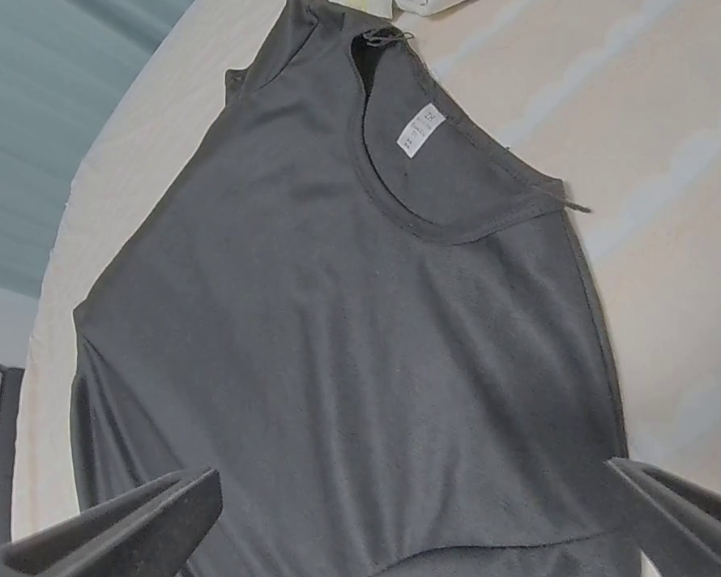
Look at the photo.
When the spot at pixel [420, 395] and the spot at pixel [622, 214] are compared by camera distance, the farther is the spot at pixel [420, 395].
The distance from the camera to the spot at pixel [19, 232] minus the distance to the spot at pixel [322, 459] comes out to 162.6 cm.
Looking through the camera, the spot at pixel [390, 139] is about 24.9 cm away.
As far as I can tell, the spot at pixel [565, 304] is 15.3 cm from the camera.
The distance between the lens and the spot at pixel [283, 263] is 28.4 cm.
